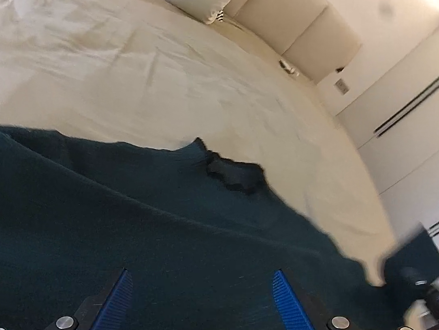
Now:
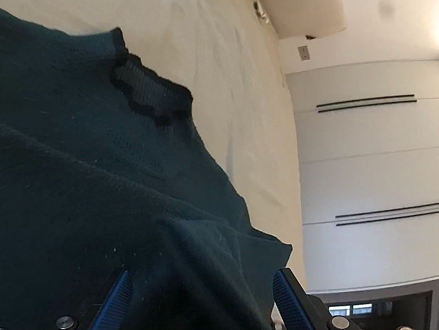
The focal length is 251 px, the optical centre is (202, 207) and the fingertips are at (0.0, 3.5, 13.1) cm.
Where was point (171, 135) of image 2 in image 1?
[259, 199]
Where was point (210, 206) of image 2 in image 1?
[302, 243]
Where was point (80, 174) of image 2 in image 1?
[210, 233]
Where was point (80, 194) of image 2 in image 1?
[213, 242]
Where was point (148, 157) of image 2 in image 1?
[247, 217]
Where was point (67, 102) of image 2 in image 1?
[188, 191]
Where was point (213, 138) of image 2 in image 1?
[291, 195]
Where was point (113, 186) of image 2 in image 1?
[232, 237]
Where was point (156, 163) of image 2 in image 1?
[254, 220]
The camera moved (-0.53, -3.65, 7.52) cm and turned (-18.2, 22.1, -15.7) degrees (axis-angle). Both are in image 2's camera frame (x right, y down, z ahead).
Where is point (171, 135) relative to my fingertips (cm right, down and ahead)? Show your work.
Same point in image 1: (259, 199)
Lens distortion: too large to triangulate
Depth by eye ≈ 20.0 cm
Right of the camera ≈ -2.5 cm
Down from the camera ≈ -5.9 cm
From the fingertips = (right, down, depth) − fingertips = (-2.5, -5.9, 20.0) − (0.0, 3.5, 13.1) = (-2.5, -9.4, 6.9) cm
Between the fingers? no
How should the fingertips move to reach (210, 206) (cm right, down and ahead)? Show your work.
Same point in image 1: (302, 243)
Lens distortion: too large to triangulate
Depth by eye ≈ 25.3 cm
Right of the camera = (x − centre x) × depth ÷ focal length = (210 − 202) × 25.3 ÷ 251 = 0.8 cm
Down from the camera = (y − centre y) × depth ÷ focal length = (206 − 207) × 25.3 ÷ 251 = -0.1 cm
From the fingertips = (right, down, depth) − fingertips = (0.8, -0.1, 25.3) − (0.0, 3.5, 13.1) = (0.8, -3.6, 12.2) cm
Between the fingers? no
